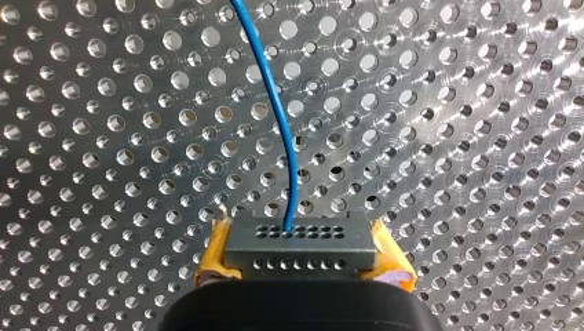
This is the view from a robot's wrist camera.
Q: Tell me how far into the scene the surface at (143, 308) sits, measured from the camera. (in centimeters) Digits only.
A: 27.8
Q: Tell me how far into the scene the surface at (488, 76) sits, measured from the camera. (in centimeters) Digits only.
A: 21.7
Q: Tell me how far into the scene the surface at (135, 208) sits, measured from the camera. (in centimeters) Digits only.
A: 25.1
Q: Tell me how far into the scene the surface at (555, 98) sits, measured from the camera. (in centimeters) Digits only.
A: 22.1
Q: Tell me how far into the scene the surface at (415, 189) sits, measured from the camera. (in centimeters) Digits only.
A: 24.2
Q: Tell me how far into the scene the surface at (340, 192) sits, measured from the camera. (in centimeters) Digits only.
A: 24.3
